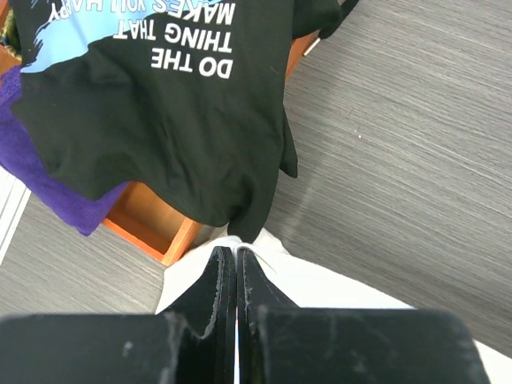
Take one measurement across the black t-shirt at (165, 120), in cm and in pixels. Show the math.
True size ≈ 19.4 cm
Edge pixels: (21, 120), (286, 120)
Size in the image = 286 - 21 = 265 px
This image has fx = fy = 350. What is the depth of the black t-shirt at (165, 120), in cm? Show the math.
Distance = focal length * true size / size in the image = 350 * 19.4 / 265 = 25.6 cm
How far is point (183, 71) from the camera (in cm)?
24.0
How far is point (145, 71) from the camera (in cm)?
24.3
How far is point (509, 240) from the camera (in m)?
0.30
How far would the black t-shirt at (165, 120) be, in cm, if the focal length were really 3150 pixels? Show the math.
Distance = focal length * true size / size in the image = 3150 * 19.4 / 265 = 230.6 cm
